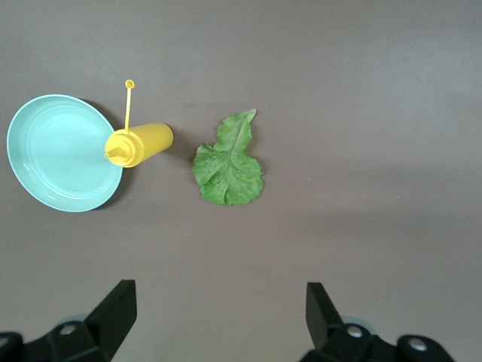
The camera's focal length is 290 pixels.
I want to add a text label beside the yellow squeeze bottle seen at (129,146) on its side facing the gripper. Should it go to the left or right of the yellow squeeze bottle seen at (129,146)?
Right.
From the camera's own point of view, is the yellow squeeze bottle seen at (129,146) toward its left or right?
Left.
